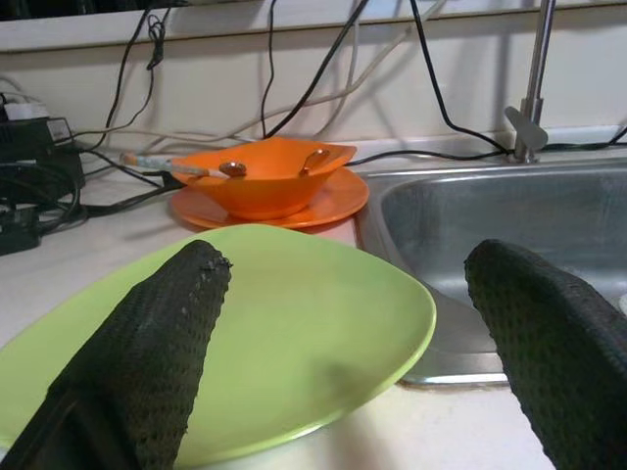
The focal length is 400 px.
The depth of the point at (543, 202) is 0.56 m.
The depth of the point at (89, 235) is 0.44 m.
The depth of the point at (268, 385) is 0.20 m.
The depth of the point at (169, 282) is 0.08 m.
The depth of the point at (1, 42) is 0.59 m.
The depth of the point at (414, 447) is 0.17 m.
